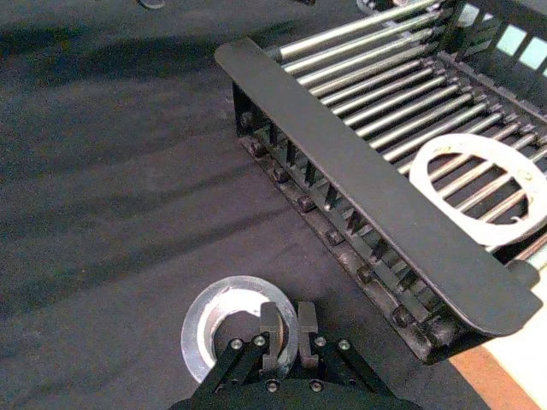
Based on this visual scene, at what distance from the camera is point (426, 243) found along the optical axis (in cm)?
13.6

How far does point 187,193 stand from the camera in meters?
0.256

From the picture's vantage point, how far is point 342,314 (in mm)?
206

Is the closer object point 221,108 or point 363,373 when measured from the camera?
point 363,373

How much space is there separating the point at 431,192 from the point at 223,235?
0.145 metres

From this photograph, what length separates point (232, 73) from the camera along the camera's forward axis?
20.4cm

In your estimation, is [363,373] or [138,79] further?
[138,79]

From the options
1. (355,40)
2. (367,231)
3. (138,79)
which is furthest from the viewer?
(138,79)

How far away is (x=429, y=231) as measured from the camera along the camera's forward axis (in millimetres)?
139

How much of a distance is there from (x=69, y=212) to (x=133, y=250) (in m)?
0.062

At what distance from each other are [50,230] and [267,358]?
0.604ft

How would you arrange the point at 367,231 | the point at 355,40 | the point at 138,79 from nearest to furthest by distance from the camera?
the point at 367,231 → the point at 355,40 → the point at 138,79

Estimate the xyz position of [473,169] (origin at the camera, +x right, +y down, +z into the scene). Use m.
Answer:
(0.153, -0.031, 0.257)

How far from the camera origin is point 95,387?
0.590ft

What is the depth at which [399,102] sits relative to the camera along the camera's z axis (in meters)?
0.307

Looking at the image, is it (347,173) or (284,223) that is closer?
(347,173)

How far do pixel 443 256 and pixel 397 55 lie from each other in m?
0.252

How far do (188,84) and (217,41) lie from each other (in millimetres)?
85

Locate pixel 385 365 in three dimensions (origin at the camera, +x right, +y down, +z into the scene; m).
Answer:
(0.062, 0.088, 0.190)

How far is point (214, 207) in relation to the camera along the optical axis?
249 mm

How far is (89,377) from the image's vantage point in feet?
0.600

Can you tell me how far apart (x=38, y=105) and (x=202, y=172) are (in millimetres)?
183

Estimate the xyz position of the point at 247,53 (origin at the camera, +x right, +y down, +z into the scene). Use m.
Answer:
(-0.018, -0.101, 0.215)
